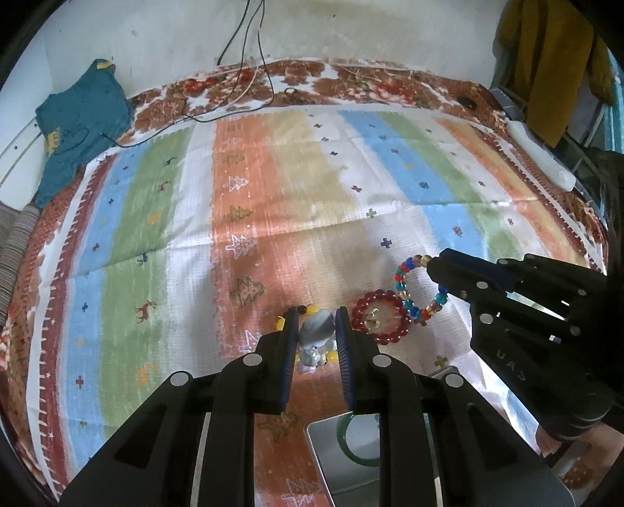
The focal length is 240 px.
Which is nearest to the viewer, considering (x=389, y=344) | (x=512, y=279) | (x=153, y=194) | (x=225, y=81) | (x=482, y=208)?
(x=512, y=279)

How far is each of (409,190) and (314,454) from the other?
402 millimetres

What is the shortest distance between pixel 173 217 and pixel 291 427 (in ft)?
1.073

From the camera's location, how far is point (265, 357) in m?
0.081

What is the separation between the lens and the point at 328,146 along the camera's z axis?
44.4cm

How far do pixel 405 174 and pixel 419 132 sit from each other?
245 millimetres

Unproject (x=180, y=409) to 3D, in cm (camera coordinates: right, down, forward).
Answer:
(-3.8, 4.2, 4.9)

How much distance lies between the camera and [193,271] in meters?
0.272

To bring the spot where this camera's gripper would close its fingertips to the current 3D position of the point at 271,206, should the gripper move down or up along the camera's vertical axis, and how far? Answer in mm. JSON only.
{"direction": "up", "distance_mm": 110}

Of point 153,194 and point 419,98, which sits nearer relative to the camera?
point 153,194

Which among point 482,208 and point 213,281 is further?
point 482,208

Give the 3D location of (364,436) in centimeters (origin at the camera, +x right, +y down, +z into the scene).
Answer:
(4.6, 17.2, 17.9)

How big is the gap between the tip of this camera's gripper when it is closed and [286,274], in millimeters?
159

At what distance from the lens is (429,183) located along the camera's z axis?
0.407 m

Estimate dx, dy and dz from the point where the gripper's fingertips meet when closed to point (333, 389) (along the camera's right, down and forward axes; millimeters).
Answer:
(17, 99, 87)

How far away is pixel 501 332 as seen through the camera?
0.076m

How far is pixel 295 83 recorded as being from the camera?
2.047 feet

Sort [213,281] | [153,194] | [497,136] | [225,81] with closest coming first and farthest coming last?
[213,281], [153,194], [225,81], [497,136]

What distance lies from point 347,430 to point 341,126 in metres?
0.568

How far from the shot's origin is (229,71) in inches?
24.89

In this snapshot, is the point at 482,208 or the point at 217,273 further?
the point at 482,208

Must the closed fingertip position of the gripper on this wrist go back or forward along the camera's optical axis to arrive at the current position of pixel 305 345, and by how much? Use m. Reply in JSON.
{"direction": "back", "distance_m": 0.019}

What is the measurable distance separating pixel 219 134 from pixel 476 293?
54.2 centimetres

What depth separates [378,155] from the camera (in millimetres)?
441

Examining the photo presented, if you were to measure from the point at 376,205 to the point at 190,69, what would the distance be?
872 millimetres

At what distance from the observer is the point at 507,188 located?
1.499 ft

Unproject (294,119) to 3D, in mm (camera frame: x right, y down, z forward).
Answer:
(-53, -329, 504)
